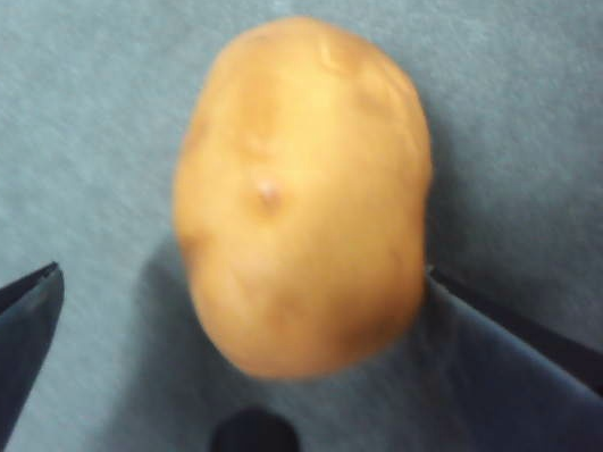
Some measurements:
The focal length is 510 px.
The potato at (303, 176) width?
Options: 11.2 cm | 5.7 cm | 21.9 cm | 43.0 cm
5.7 cm
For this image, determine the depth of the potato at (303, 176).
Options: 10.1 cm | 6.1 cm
10.1 cm
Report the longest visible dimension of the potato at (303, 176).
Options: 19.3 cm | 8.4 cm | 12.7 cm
8.4 cm
